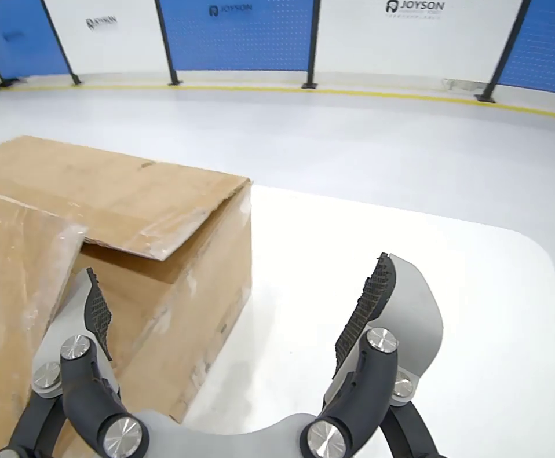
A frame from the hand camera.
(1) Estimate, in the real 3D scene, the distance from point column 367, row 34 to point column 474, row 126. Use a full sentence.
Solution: Point column 367, row 34 and point column 474, row 126 sit about 1.09 m from each other.
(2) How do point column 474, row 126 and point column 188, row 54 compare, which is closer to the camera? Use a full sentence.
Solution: Looking at point column 474, row 126 and point column 188, row 54, what sits nearer the lens is point column 474, row 126.
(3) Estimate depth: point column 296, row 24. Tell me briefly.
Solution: The scene depth at point column 296, row 24 is 2.38 m.
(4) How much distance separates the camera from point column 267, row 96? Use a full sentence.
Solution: By my estimate, point column 267, row 96 is 2.54 m from the camera.
